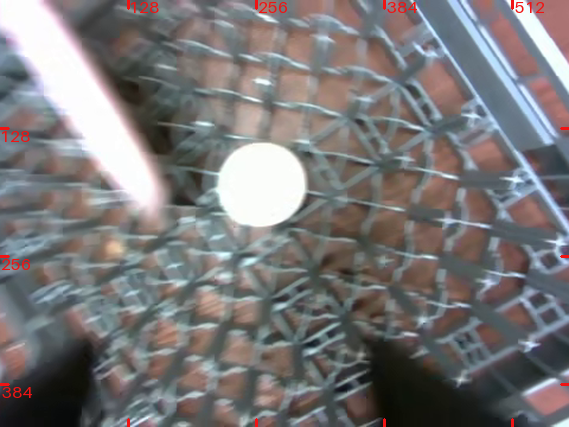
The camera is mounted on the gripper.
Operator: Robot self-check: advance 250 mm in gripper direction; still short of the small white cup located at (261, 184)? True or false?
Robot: False
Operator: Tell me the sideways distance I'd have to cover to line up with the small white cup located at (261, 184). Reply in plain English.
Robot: I'd say 20 mm to the right.
